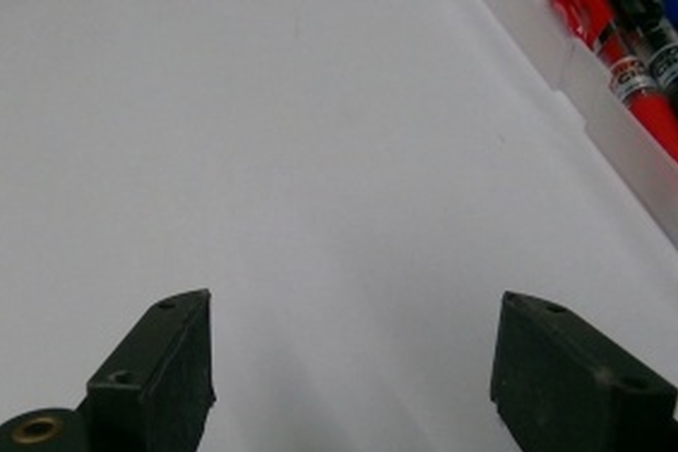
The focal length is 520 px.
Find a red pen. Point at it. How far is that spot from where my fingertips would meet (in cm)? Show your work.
Where the fingertips would meet: pixel (343, 318), depth ≈ 11.2 cm
Red pen: pixel (647, 111), depth ≈ 15.8 cm
Forward = object depth - fingertip depth = 15.8 - 11.2 = 4.6 cm
Right of the fingertips ≈ 9.7 cm
Down from the fingertips ≈ -6.0 cm
Distance = √(forward² + right² + down²) = √(4.6² + 9.7² + (-6.0)²) = 12.3 cm
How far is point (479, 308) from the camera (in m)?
0.146
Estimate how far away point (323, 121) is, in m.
0.194
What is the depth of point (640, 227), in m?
0.152
